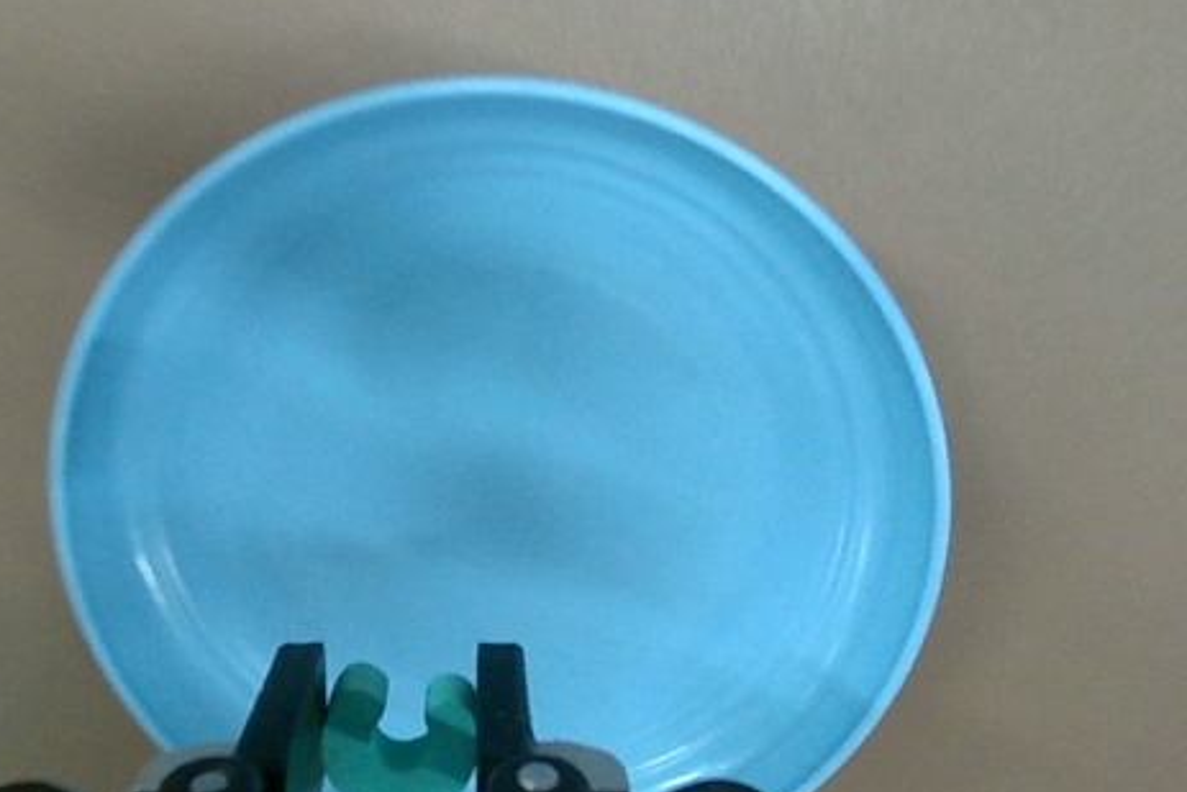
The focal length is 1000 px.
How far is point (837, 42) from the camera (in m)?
0.214
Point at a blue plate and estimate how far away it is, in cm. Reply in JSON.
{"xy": [478, 360], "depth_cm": 23.3}
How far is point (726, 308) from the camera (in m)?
0.225
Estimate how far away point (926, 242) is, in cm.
22.4
